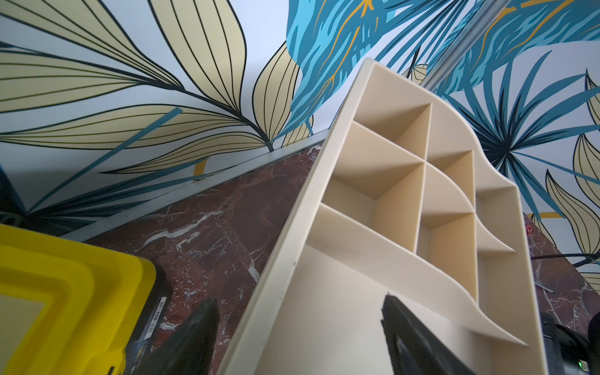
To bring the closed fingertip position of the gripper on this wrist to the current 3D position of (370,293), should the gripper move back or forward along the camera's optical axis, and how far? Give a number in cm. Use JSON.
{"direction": "forward", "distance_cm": 3.8}

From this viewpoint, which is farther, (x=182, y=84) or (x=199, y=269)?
(x=199, y=269)

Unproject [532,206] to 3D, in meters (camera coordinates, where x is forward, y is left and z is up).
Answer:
(0.558, -0.621, -0.049)

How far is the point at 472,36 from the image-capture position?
52.3 centimetres

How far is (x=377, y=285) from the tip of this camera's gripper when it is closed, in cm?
6.7

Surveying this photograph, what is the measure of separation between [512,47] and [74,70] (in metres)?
0.78

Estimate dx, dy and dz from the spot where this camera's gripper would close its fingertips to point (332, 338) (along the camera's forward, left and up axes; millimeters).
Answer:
(21, -19, -28)

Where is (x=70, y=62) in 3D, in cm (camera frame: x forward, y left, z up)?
(17.7, 19.3, 9.8)

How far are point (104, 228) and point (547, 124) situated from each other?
90.2 cm

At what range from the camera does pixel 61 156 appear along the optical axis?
22.9cm

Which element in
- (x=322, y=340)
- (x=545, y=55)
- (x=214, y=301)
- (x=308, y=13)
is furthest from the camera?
(x=545, y=55)

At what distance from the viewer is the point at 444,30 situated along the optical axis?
1.575 ft

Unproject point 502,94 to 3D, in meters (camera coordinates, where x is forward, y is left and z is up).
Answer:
(0.525, -0.511, 0.216)

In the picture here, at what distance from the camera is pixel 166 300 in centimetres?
27.1

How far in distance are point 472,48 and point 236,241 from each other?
0.72 metres

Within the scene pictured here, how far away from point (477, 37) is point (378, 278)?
26.98 inches

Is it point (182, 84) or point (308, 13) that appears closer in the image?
point (182, 84)

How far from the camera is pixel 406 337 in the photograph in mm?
74

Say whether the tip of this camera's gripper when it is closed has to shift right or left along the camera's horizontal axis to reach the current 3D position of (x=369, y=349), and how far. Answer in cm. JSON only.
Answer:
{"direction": "right", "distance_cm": 4.1}

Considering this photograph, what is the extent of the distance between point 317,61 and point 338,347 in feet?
1.15

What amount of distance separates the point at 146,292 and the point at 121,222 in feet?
0.69

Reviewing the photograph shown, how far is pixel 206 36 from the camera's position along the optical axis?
22.0cm

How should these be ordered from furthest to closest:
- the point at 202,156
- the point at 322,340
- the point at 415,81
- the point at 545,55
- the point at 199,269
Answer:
the point at 415,81
the point at 545,55
the point at 202,156
the point at 199,269
the point at 322,340

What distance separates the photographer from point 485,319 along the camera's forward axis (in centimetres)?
12.8

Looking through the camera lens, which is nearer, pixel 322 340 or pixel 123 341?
pixel 322 340

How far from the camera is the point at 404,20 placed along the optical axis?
37.8cm

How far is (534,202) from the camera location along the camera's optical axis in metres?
0.55
